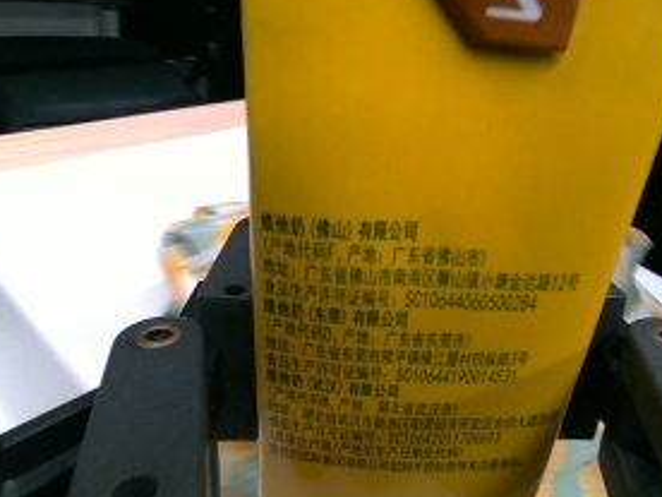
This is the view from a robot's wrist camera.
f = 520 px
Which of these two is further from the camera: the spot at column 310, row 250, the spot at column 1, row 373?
Of the spot at column 310, row 250 and the spot at column 1, row 373, the more distant from the viewpoint is the spot at column 1, row 373.

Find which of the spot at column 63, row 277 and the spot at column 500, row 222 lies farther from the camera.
Of the spot at column 63, row 277 and the spot at column 500, row 222, the one with the larger depth is the spot at column 63, row 277.

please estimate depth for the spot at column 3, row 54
The spot at column 3, row 54 has a depth from the camera of 1027 mm.

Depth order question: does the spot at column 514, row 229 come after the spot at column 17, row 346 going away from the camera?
No.

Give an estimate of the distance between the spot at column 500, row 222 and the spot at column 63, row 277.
The segment joining the spot at column 500, row 222 and the spot at column 63, row 277 has a length of 284 mm.

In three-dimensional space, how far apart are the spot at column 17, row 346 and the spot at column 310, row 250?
Going straight from the spot at column 17, row 346 to the spot at column 310, row 250 covers 158 mm.

